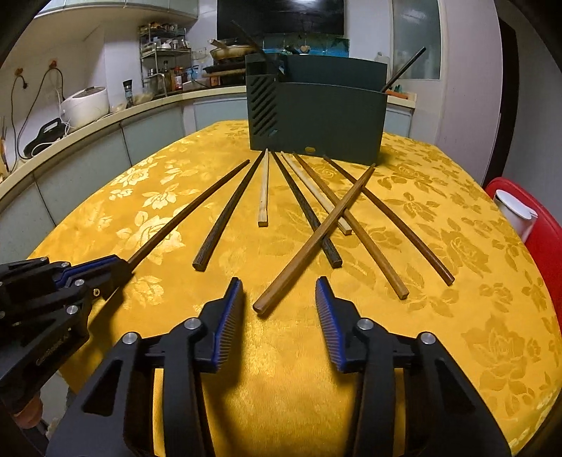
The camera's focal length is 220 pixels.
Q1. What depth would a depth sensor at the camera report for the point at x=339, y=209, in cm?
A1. 18.2

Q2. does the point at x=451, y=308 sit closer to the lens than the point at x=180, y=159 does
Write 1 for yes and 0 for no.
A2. 1

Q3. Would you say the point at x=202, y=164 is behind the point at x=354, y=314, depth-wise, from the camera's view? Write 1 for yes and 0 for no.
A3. 1

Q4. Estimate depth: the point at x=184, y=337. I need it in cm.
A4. 6.8

